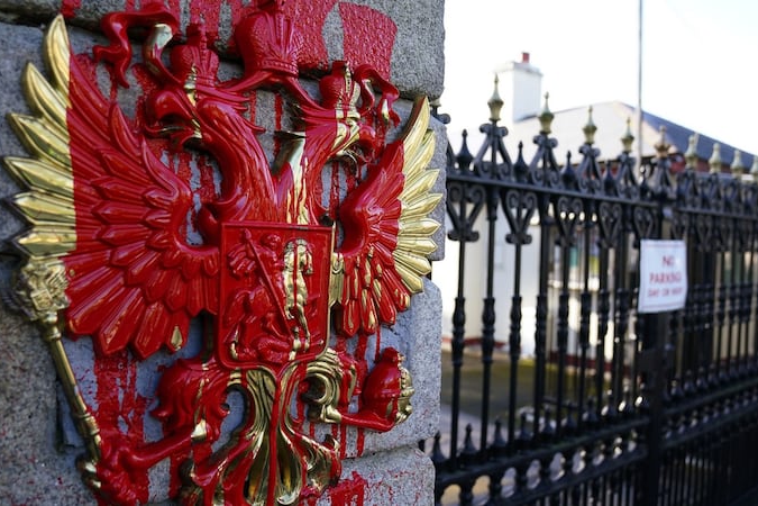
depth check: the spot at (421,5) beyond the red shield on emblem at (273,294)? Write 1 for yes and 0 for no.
1

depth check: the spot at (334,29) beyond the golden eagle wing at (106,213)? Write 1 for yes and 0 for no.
1

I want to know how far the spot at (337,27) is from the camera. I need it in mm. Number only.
1584

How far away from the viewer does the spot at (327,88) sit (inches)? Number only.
60.8

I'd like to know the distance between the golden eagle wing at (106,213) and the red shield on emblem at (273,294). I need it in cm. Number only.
30.5

